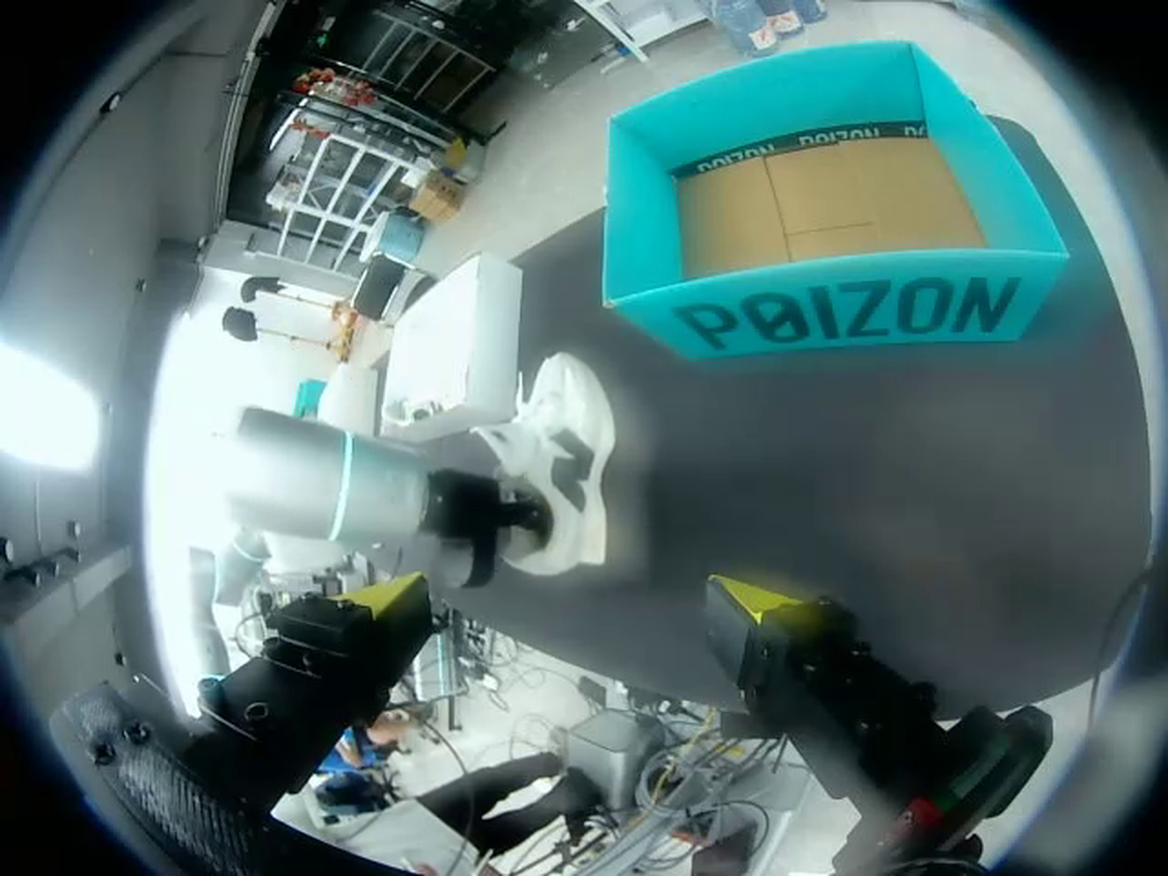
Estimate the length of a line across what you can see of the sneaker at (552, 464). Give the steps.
Real span ≈ 23.7 cm
Edge pixels: (533, 384), (577, 563)
Span in the image = √((577 - 533)² + (563 - 384)²) = 184 px
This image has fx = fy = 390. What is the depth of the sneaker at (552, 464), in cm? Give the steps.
Depth = focal length · real span / span in the image = 390 · 23.7 / 184 = 50.2 cm
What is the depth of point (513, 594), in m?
0.587
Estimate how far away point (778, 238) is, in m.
0.350
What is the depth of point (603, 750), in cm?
89.1
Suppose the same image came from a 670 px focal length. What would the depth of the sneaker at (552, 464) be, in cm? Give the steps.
Depth = focal length · real span / span in the image = 670 · 23.7 / 184 = 86.3 cm
